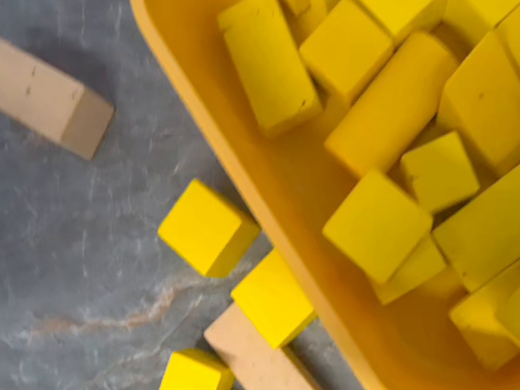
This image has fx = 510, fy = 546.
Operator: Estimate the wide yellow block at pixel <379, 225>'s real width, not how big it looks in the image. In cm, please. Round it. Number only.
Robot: 3
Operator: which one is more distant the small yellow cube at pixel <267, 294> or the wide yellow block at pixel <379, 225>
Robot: small yellow cube
